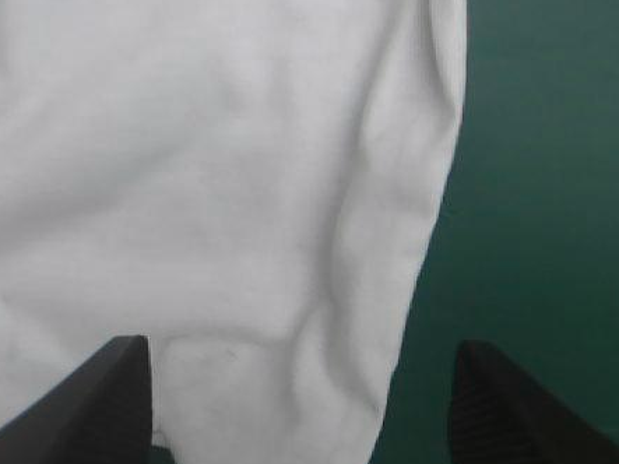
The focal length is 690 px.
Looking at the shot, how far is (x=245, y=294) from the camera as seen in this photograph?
7.40 inches

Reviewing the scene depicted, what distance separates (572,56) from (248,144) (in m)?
0.084

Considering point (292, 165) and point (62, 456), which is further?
point (292, 165)

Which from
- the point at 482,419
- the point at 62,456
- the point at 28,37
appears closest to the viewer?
the point at 62,456

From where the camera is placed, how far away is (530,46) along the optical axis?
0.172 meters

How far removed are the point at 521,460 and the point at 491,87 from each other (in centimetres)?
10.7

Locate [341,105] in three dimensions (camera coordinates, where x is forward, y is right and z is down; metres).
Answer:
(0.176, 0.008, -0.032)

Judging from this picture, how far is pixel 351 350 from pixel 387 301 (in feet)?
0.059

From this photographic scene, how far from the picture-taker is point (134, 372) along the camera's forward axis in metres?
0.109

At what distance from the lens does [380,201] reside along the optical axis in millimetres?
182

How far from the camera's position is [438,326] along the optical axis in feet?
0.646

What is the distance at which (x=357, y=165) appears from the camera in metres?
0.181

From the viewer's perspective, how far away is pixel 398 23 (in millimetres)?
169

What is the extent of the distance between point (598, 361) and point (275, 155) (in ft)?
0.358

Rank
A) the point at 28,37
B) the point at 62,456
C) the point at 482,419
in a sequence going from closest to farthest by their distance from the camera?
the point at 62,456
the point at 482,419
the point at 28,37

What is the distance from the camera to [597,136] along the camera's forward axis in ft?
0.588

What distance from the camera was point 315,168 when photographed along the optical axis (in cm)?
17.9

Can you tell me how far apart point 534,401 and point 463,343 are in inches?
0.90

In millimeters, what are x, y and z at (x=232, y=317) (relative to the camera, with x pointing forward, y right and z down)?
(190, -21, 24)

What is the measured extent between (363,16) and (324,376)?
98 millimetres

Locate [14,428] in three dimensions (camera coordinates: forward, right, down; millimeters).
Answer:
(87, -37, 25)

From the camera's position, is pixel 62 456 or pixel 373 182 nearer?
pixel 62 456

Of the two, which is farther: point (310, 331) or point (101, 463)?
point (310, 331)
